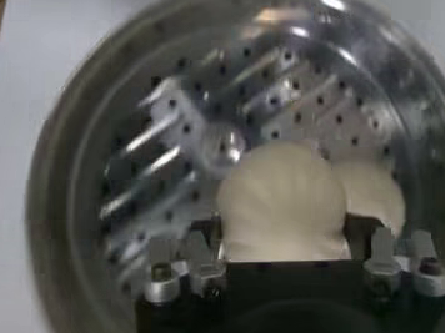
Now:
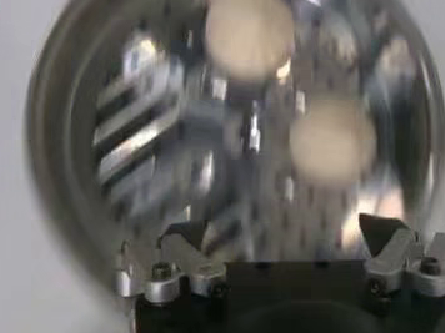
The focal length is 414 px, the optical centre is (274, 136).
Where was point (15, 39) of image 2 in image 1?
[21, 76]
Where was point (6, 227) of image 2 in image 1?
[7, 276]
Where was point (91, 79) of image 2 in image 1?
[103, 133]
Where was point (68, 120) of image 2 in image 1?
[77, 180]
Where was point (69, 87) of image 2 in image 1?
[79, 145]
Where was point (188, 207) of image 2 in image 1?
hidden
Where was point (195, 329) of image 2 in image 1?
on the gripper
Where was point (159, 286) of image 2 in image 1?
on the gripper
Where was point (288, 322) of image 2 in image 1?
on the gripper
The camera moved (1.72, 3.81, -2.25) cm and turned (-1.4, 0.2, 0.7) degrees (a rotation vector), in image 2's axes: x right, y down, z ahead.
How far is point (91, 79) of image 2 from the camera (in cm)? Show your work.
Match in image 1: (103, 133)
Lens distortion: small
Without the rotation = (103, 133) rotated by (1.4, -0.2, -0.7) degrees = (101, 125)
Parallax in y = 125 − 79 = 46 px
Pixels from centre = 125 − 136 = -11 px
Depth = (focal length × move down − pixels from centre × move ahead) ÷ parallax = (414 × 3.81 − (-11) × (-2.25)) ÷ 46 = (1577.34 − 24.75) ÷ 46 = 1552.59 ÷ 46 = 33.8 cm
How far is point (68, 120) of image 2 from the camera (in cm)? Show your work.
Match in image 1: (77, 180)
Lens distortion: small
Without the rotation = (77, 180) rotated by (1.4, -0.2, -0.7) degrees = (76, 172)
Parallax in y = 172 − 120 = 52 px
Pixels from centre = 172 − 136 = 36 px
Depth = (focal length × move down − pixels from centre × move ahead) ÷ parallax = (414 × 3.81 − 36 × (-2.25)) ÷ 52 = (1577.34 − (-81)) ÷ 52 = 1658.34 ÷ 52 = 31.9 cm
